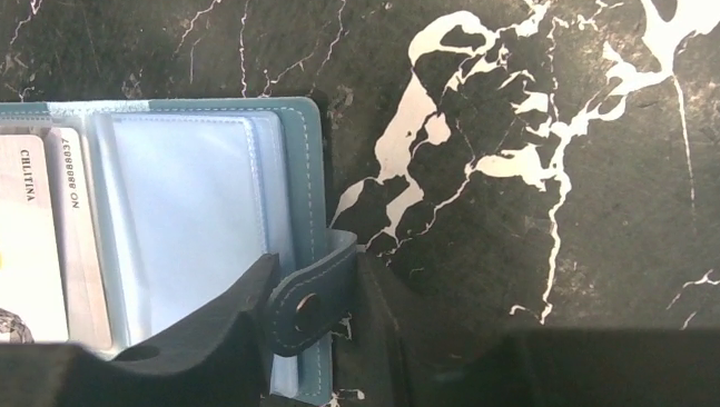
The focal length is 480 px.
### closest to cam between the spot at x=126, y=241 and the spot at x=494, y=227?
The spot at x=494, y=227

### Of the spot at x=84, y=99 and the spot at x=641, y=11, which is a longer way from the camera?
The spot at x=84, y=99

### how far away is the spot at x=84, y=137 from the camera in this shot
In mm, please. A rough figure will do.
159 mm

### Quick one: depth of the spot at x=579, y=43, in mm? A rough figure will do.
123 mm

### For this image, determine the depth of the spot at x=592, y=29. In mm, please. A rough figure will do.
122 mm

### Can you measure the spot at x=84, y=99 to the spot at x=494, y=227, in mm? A rough figure will do.
144 mm

